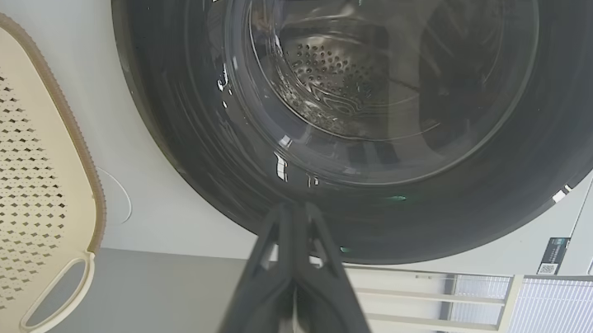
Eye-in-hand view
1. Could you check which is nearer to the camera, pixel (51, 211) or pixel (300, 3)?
pixel (300, 3)
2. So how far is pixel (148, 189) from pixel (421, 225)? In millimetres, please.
~324 millimetres
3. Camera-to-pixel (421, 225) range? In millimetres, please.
~426 millimetres
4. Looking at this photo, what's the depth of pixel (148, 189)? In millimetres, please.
~499 millimetres
